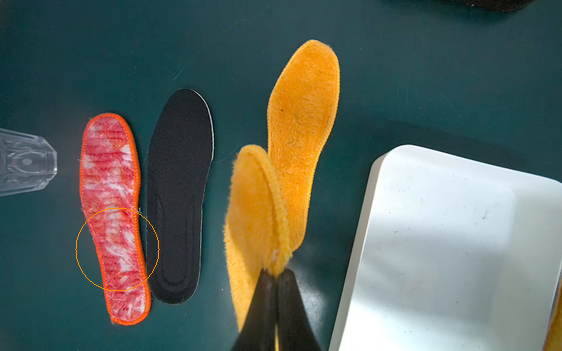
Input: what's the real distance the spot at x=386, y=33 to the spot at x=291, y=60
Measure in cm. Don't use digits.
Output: Twelve centimetres
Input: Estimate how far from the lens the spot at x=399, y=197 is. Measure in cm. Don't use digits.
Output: Twenty-three centimetres
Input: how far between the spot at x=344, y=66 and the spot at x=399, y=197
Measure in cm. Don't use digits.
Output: Sixteen centimetres
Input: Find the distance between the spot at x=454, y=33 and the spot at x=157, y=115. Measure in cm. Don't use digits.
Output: Thirty-seven centimetres
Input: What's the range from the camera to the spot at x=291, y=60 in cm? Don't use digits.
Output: Twenty-four centimetres
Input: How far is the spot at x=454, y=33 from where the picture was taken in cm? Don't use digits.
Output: Twenty-three centimetres
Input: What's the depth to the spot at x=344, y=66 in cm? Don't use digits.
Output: Twenty-three centimetres
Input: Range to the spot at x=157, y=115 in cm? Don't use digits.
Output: Twenty-four centimetres
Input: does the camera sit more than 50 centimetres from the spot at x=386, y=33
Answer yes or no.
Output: No
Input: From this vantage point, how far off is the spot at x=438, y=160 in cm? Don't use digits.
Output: Twenty-two centimetres
